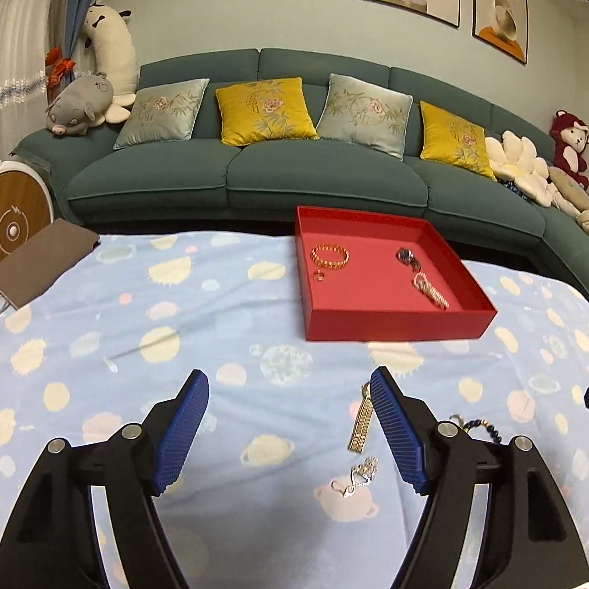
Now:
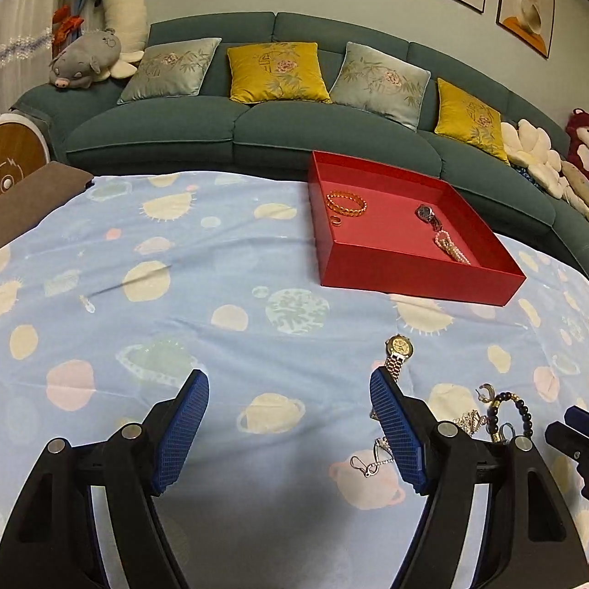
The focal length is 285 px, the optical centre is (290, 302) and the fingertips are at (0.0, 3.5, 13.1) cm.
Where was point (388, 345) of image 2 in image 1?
[364, 389]
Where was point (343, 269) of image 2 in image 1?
[325, 325]
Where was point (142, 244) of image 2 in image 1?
[151, 309]
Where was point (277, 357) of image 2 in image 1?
[271, 405]
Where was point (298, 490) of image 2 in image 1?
[289, 508]
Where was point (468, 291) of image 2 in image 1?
[442, 331]
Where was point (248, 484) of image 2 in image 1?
[248, 504]
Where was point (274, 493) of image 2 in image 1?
[269, 510]
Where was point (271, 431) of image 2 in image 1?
[267, 463]
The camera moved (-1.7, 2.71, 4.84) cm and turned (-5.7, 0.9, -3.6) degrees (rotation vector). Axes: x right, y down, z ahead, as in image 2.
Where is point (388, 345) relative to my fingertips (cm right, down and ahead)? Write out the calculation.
Same point in image 1: (364, 389)
Lens distortion: small
With the camera's turn undone = (364, 389) rotated by (5.7, -0.9, 3.6) degrees = (353, 363)
Disparity in x = 353 - 388 = -35 px
Pixels from centre = 353 - 290 = 63 px
Depth = (focal length × move right - pixels from centre × move ahead) / disparity = (285 × (-1.7) - 63 × 4.84) / (-35) = (-484.5 - 304.92) / (-35) = -789.42 / (-35) = 22.6 cm
Right of the camera ≈ 8.1 cm
Down from the camera ≈ 3.6 cm
From the fingertips = (right, down, depth) - fingertips = (8.1, 3.6, 22.6) - (0.0, 3.5, 13.1) = (8.1, 0.1, 9.5) cm
Between the fingers? no
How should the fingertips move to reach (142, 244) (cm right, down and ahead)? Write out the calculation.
Same point in image 1: (151, 309)
Lens distortion: too large to triangulate
Depth ≈ 26.6 cm
Right of the camera ≈ -15.6 cm
Down from the camera ≈ -6.1 cm
From the fingertips = (right, down, depth) - fingertips = (-15.6, -6.1, 26.6) - (0.0, 3.5, 13.1) = (-15.6, -9.6, 13.5) cm
Between the fingers? no
